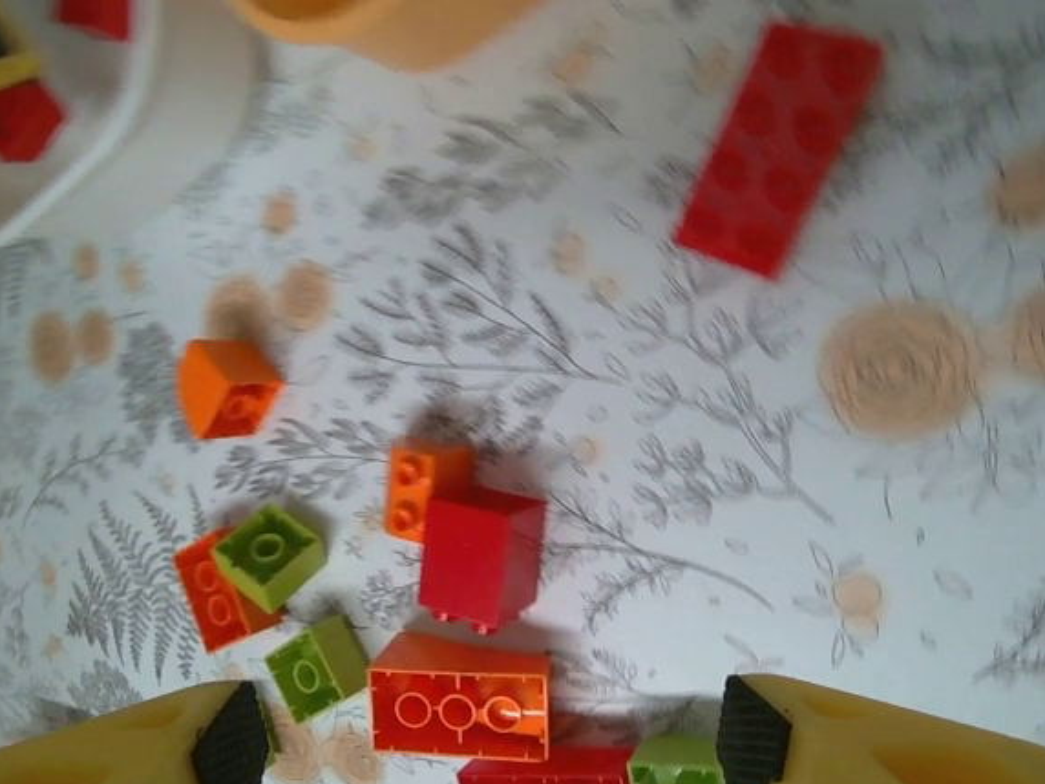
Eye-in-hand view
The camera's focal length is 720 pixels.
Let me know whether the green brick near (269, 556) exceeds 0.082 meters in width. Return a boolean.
false

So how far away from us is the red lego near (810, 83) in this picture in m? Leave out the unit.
0.186

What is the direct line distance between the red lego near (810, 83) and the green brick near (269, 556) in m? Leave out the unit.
0.254

